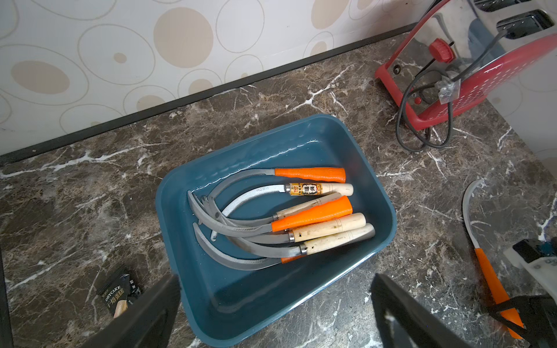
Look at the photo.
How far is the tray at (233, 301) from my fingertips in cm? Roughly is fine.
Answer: Roughly 27cm.
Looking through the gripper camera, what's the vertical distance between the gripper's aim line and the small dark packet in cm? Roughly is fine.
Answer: Offset is 19cm down.
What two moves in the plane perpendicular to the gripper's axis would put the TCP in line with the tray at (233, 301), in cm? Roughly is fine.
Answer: It's 7cm left and 23cm down.
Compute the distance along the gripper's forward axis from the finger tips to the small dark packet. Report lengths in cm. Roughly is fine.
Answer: Around 12cm to go.
